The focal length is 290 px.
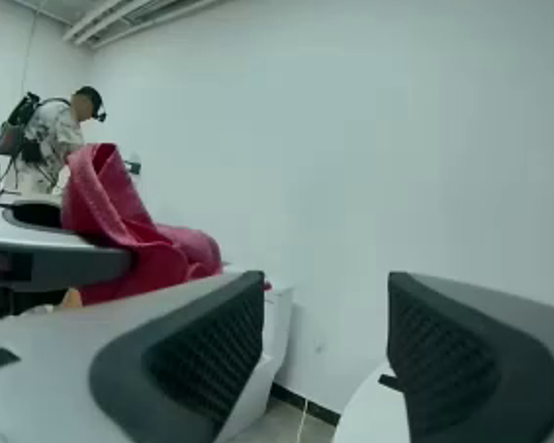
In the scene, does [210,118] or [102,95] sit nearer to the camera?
[210,118]

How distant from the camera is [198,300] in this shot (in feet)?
0.325

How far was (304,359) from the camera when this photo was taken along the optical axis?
1565mm

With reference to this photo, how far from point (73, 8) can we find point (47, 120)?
284.4 cm

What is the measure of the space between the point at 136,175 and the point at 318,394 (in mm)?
2148

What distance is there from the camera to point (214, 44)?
6.390 feet

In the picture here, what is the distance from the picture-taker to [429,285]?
0.096 meters

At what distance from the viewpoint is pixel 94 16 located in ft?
8.054

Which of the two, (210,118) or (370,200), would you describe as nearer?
(370,200)

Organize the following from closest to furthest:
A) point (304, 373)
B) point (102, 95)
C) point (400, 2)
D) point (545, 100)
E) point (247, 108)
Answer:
point (545, 100), point (400, 2), point (304, 373), point (247, 108), point (102, 95)

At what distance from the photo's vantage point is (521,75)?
2.839 feet

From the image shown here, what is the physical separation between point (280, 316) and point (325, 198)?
1.951 feet

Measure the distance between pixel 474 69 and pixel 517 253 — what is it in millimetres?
801

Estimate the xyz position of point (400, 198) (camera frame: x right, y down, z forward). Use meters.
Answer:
(0.538, -0.080, 1.240)

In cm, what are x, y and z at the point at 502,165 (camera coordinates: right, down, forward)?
(89.7, -16.9, 97.6)

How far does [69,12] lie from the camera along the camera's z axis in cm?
285.5

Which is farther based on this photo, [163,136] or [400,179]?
[163,136]

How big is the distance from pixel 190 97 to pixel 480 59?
76.74 inches

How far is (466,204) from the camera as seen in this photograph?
3.537 feet

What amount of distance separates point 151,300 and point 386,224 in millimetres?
1302

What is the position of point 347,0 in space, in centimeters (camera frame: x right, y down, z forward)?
(37.8, -120.6, 129.2)

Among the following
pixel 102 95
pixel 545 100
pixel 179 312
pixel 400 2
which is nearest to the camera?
pixel 179 312

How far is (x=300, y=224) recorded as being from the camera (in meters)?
1.545
